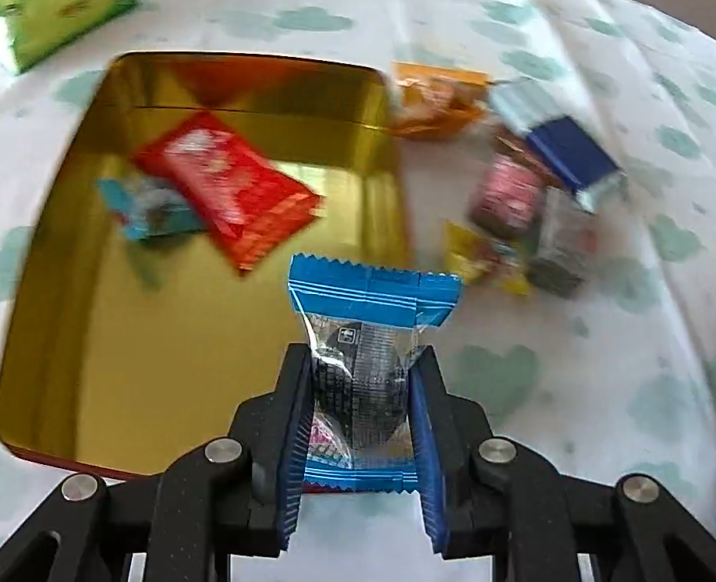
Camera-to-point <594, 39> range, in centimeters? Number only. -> 46.8
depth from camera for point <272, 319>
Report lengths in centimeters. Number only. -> 24.2
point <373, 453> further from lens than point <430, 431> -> Yes
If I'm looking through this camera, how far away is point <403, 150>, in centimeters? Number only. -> 31.3
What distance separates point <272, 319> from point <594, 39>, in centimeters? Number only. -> 50.5
